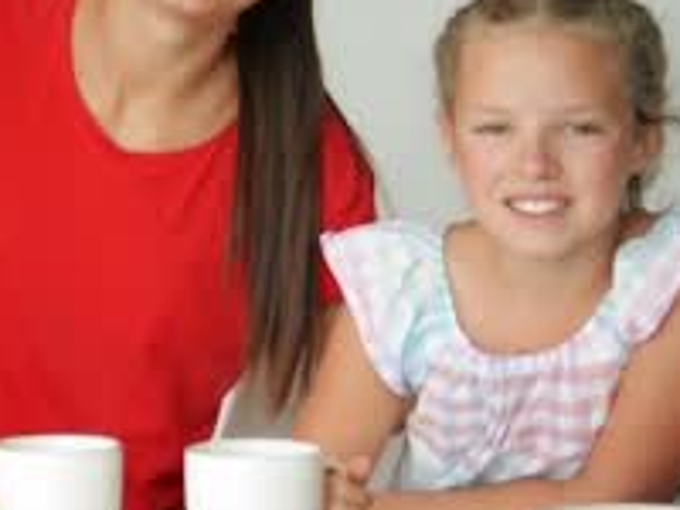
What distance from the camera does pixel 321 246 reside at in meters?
1.63

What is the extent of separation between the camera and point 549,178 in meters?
1.42

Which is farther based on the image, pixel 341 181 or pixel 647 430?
pixel 341 181

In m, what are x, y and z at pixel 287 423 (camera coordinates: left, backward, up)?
(0.05, -1.66, -0.16)

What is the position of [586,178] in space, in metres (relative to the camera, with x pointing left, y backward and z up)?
(-0.19, -1.43, 0.06)

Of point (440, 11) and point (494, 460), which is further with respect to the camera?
point (440, 11)

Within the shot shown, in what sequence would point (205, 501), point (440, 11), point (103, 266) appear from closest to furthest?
point (205, 501)
point (103, 266)
point (440, 11)

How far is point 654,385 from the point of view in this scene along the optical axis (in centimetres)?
137

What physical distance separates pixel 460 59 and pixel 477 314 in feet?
0.69

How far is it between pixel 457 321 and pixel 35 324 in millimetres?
426

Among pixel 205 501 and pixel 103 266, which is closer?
pixel 205 501

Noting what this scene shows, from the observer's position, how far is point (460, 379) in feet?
4.75

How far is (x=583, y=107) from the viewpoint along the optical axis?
1442 millimetres

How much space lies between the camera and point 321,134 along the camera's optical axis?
5.60 feet

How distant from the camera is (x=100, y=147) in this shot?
167 cm

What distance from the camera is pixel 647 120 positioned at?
1509 mm

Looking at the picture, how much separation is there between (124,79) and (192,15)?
0.13m

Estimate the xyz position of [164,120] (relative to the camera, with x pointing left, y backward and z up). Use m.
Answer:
(0.17, -1.70, 0.13)

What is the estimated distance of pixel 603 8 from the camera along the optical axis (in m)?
1.48

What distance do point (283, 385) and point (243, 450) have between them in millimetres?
643

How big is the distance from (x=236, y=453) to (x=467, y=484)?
1.61ft

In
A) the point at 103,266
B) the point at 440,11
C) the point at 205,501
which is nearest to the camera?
the point at 205,501

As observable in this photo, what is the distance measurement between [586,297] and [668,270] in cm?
7
